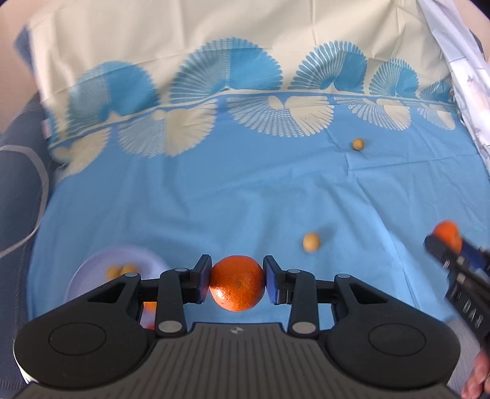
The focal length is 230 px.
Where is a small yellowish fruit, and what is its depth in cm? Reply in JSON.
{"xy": [311, 242], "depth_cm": 31.6}
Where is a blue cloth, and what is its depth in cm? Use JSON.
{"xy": [214, 190], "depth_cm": 39.3}
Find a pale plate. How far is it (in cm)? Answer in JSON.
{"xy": [92, 267], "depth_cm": 29.7}
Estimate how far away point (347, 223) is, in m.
0.346
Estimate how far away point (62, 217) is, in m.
0.368
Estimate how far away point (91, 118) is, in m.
0.462
